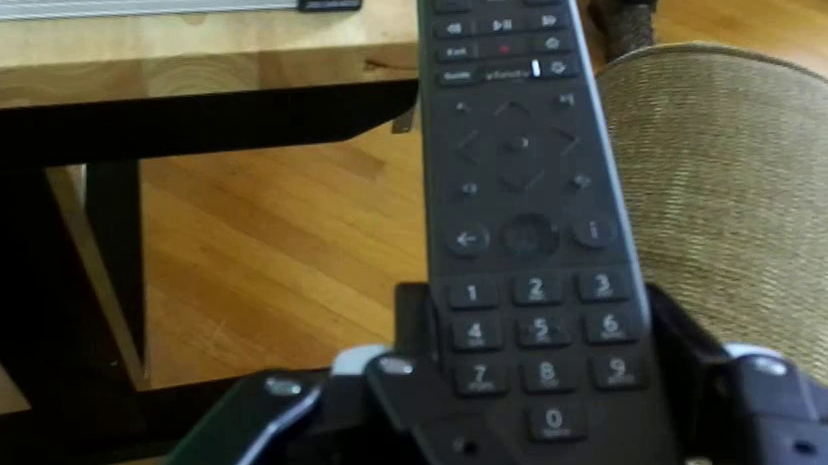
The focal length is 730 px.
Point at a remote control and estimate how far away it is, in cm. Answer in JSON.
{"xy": [546, 356], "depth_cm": 14.8}
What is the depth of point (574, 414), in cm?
14.1
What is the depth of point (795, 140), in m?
0.41
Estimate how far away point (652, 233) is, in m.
0.38
